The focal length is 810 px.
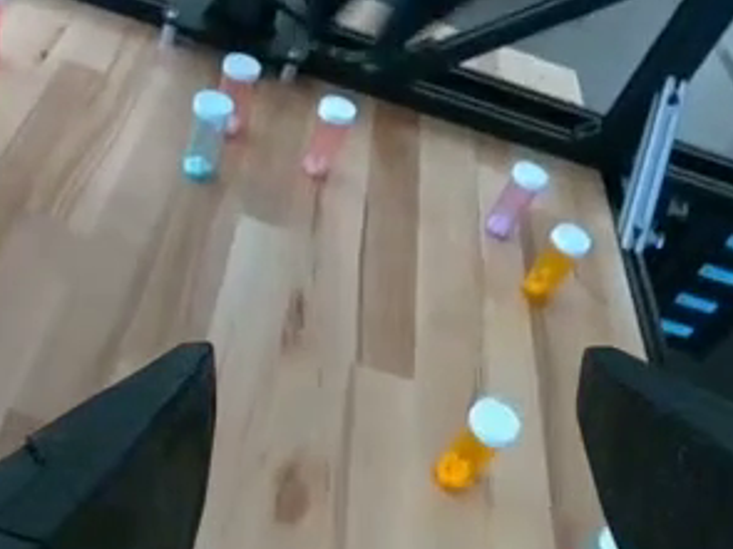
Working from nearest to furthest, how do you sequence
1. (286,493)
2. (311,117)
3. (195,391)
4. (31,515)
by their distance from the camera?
1. (31,515)
2. (195,391)
3. (286,493)
4. (311,117)

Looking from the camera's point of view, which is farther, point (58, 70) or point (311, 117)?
point (311, 117)

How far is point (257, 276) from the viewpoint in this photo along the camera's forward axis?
0.532m

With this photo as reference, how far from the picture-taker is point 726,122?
296.6 cm

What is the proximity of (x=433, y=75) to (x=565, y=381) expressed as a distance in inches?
12.65

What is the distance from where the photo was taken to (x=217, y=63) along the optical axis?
68.4 cm

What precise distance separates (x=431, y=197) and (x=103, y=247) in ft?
0.881

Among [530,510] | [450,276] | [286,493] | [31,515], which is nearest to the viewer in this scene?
[31,515]

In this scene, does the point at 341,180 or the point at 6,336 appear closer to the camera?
the point at 6,336

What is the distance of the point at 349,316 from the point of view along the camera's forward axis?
0.534m

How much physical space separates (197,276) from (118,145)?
0.131 m

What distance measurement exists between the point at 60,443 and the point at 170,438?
1.2 centimetres

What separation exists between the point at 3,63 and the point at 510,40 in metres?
0.407

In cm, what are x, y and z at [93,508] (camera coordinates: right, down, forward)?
(-2.2, 1.8, 6.4)

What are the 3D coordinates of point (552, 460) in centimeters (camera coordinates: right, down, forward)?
(11.6, 11.6, 51.1)

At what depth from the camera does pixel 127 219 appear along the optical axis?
526 mm

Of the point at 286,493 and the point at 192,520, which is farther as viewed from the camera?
the point at 286,493

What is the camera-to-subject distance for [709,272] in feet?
2.715

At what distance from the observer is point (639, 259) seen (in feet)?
2.249

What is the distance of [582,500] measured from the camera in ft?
1.634

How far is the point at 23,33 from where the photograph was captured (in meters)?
0.622

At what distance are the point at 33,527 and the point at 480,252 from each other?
1.900ft

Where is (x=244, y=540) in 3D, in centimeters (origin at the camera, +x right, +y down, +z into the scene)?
(-6.2, 13.4, 40.8)
